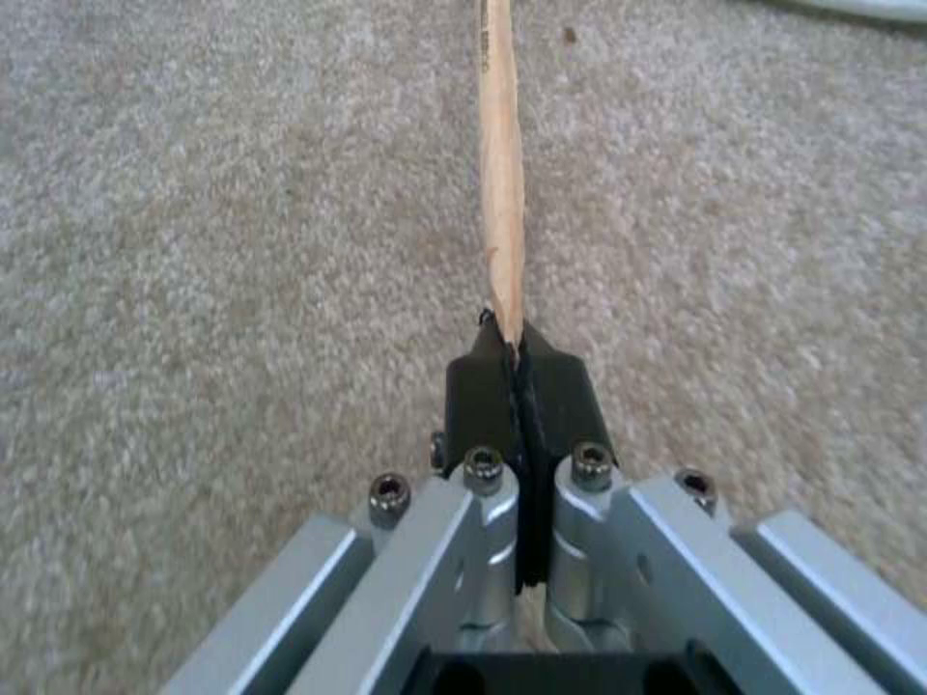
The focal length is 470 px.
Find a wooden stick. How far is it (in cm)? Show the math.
Position in the image: (500, 133)
Endpoints: (481, 174), (523, 172)
Apparent span = sqrt((523 - 481)^2 + (174 - 172)^2) = 42 px
Physical span: about 1.2 cm
Distance from the camera = focal length * physical span / apparent span = 470 * 1.2 / 42 = 13.4 cm
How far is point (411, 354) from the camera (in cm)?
15.1
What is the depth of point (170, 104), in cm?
21.2
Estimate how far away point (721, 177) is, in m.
0.194
